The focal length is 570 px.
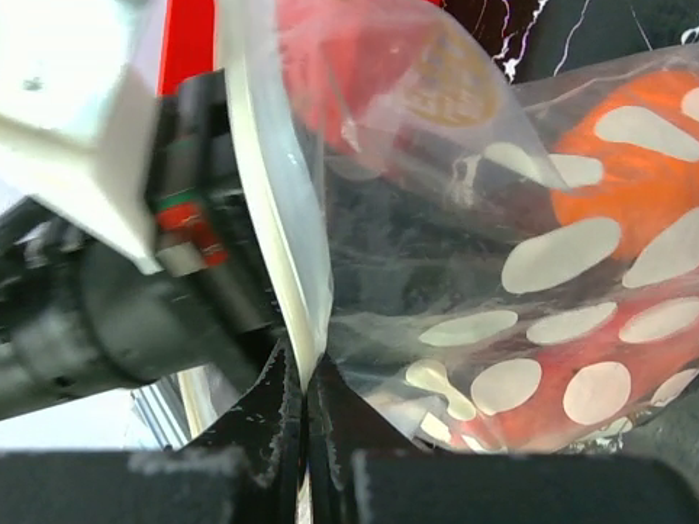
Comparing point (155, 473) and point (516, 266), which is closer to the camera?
point (155, 473)

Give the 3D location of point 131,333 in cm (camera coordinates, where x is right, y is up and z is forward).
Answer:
(-6.0, -1.9, 15.2)

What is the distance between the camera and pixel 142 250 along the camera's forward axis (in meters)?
0.126

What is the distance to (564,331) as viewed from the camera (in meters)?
0.204

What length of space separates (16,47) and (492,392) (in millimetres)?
175

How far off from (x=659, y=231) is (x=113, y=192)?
173 millimetres

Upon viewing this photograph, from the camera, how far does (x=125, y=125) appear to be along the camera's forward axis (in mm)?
124

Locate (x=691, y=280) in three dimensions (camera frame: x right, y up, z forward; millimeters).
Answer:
(123, -7, 211)

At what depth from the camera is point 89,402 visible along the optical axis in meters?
0.824

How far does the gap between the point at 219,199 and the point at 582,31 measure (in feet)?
0.802

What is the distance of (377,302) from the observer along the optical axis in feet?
0.558

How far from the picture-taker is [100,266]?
0.152 metres

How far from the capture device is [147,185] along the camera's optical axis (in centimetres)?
13.0

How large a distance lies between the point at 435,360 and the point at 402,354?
1.4 cm

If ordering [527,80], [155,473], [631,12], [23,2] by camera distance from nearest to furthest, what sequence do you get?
1. [155,473]
2. [23,2]
3. [631,12]
4. [527,80]

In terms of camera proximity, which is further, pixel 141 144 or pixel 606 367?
pixel 606 367

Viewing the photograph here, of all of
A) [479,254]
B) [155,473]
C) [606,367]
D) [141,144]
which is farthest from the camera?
[606,367]

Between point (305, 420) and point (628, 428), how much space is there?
235mm

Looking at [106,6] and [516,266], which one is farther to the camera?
[516,266]

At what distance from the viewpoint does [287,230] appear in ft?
0.406

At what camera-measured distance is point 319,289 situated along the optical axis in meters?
0.126

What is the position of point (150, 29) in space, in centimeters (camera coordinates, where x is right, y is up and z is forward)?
(-22.5, 26.2, 63.0)

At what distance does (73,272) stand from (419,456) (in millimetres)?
146
